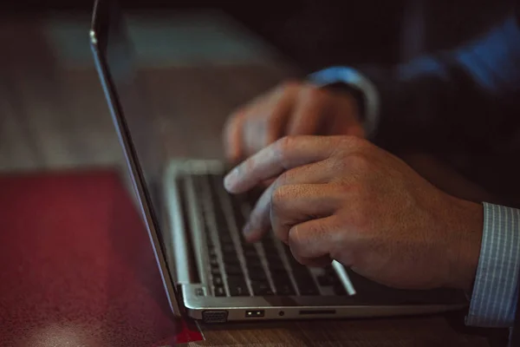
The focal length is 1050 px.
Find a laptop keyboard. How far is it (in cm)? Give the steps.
Location: (245, 256)
Opposite edges: (186, 178), (342, 294)
Size in pixels = sqrt((342 - 186)^2 + (294 - 178)^2) = 194 px
Real size ≈ 14.0 cm
Depth = focal length * real size / size in pixels = 1050 * 14.0 / 194 = 75.8 cm
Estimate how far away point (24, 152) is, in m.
0.946
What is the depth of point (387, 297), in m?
0.716
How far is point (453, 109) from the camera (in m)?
0.989
